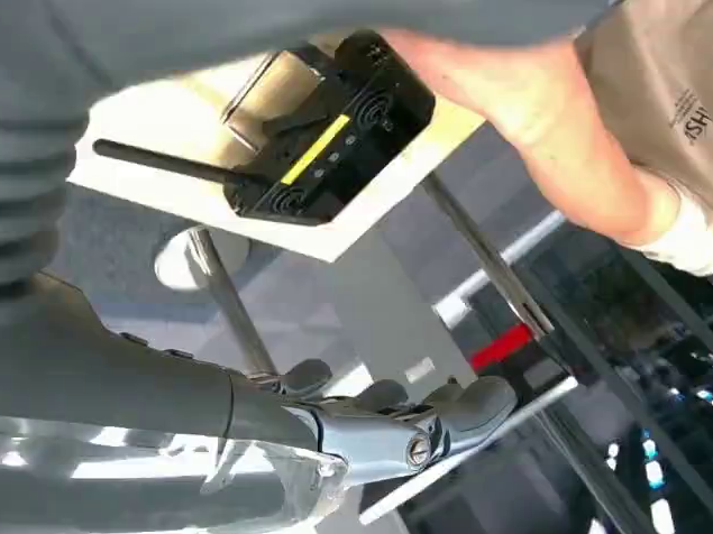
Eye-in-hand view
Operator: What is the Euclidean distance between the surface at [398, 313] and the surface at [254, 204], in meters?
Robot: 0.764 m
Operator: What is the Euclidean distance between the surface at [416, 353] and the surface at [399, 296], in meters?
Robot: 0.146 m
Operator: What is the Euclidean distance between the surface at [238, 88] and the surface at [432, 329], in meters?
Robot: 0.792 m
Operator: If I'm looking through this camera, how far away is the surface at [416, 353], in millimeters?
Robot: 1072 mm
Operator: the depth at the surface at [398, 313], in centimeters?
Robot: 113.1 cm
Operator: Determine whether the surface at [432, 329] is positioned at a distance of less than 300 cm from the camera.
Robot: Yes
